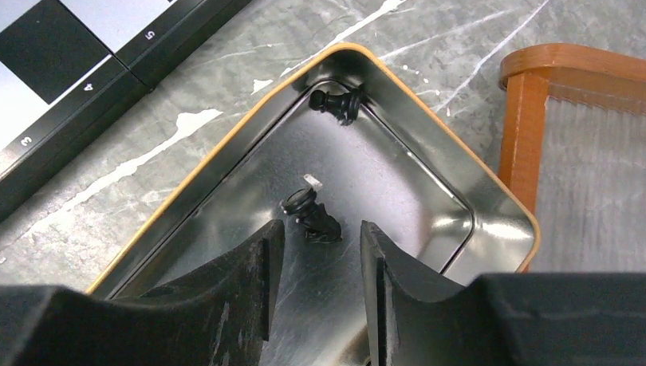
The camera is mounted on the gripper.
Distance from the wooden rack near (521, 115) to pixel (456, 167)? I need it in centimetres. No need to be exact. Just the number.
4
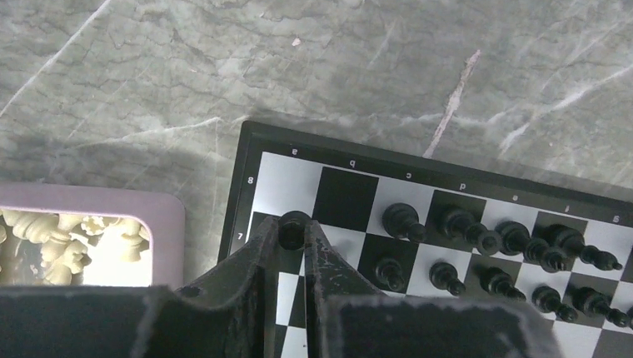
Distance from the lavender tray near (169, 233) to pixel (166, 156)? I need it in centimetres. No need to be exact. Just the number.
5
